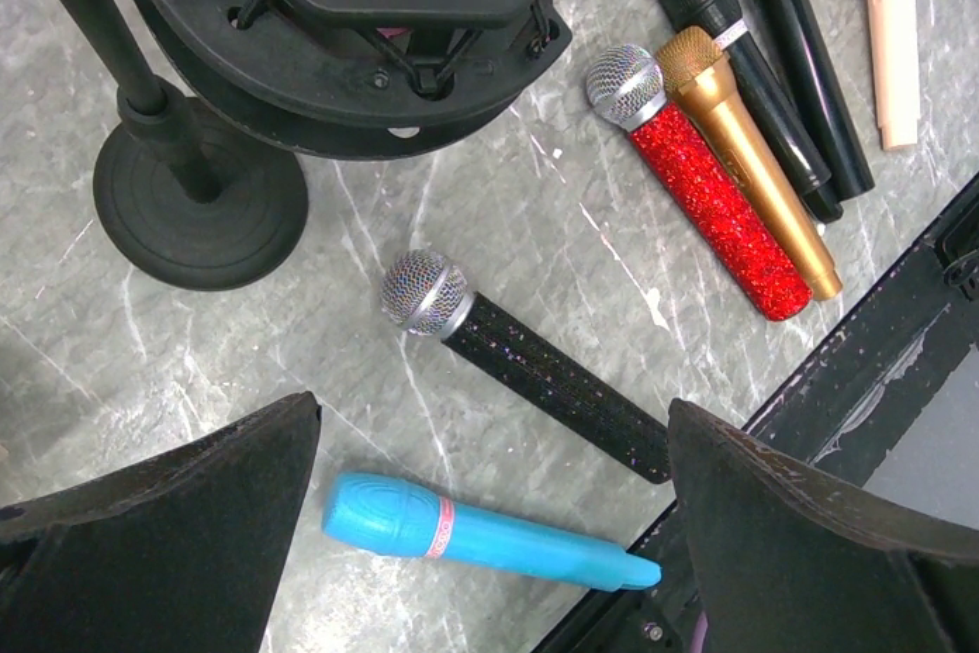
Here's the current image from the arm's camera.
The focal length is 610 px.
the stand at pixel x=200, y=192 sideways correction ... 6 in to the left
fingertips to the black glitter microphone at pixel x=432, y=304 ... 8 in
the teal microphone at pixel x=387, y=515 left/right of gripper ... Left
sensor-to-stand at pixel x=200, y=192 distance ... 12 in
